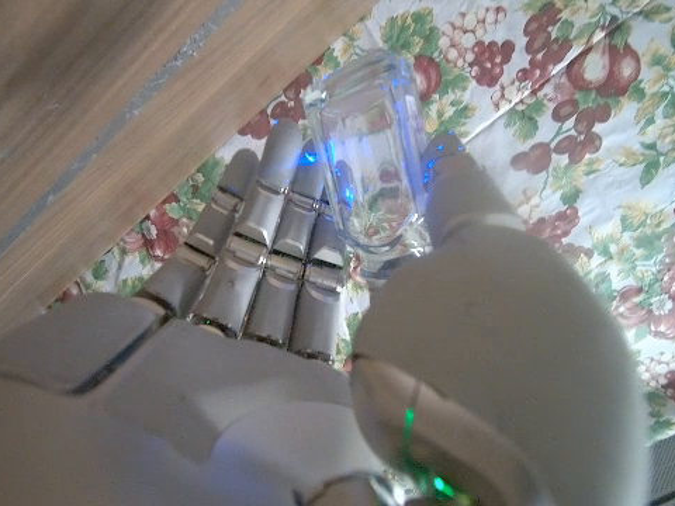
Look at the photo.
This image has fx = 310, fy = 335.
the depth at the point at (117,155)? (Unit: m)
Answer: Relative to the camera, the point at (117,155) sits at a depth of 0.270 m.
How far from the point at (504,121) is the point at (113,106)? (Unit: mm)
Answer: Measured point to point, the point at (113,106) and the point at (504,121) are 492 mm apart.
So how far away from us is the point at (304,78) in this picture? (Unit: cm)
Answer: The camera sees the point at (304,78) at a depth of 47.4 cm.
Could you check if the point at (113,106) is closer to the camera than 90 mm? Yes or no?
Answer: no
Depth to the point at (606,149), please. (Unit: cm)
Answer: The estimated depth of the point at (606,149) from the camera is 49.8 cm.
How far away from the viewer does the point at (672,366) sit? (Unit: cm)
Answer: The point at (672,366) is at a depth of 58.4 cm.
